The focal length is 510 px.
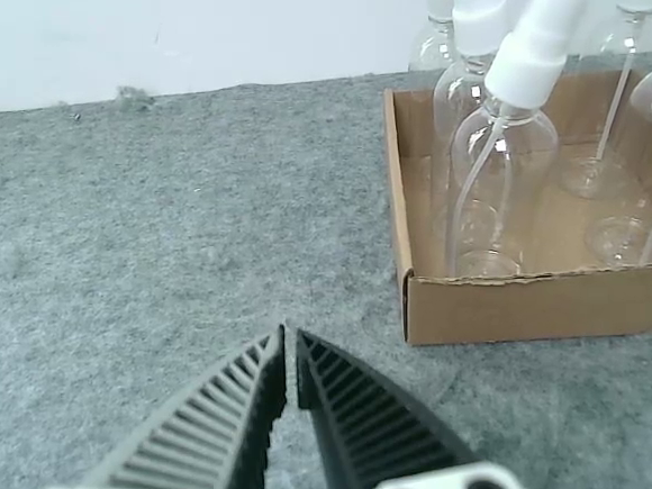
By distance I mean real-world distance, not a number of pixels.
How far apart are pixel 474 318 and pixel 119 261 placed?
228mm

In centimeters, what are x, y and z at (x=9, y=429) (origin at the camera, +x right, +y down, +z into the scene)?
(-15.9, 9.4, 25.8)

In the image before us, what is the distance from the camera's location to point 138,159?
415mm

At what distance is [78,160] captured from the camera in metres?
0.430

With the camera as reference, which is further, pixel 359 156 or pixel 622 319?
pixel 359 156

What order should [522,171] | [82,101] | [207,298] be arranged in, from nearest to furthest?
1. [522,171]
2. [207,298]
3. [82,101]

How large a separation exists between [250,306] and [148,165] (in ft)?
0.602

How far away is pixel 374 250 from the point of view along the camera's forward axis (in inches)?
11.94

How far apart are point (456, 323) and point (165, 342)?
6.11 inches

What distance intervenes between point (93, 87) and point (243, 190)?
23.8 centimetres

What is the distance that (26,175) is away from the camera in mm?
428

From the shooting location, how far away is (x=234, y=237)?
33.0 centimetres

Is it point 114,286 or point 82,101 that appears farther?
point 82,101

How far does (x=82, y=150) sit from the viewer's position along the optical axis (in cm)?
44.1

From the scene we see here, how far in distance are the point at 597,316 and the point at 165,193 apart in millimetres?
292

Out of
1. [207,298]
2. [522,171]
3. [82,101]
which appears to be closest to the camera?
[522,171]

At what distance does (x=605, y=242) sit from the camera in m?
0.278

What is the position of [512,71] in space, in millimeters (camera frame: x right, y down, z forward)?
(65, -60, 177)

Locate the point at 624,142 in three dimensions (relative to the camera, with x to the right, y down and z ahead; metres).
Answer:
(0.181, -0.062, 0.306)

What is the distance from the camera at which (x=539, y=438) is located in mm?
206

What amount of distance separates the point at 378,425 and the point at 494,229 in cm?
16.9

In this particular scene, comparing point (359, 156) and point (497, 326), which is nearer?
point (497, 326)

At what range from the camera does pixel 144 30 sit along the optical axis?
45.3 centimetres
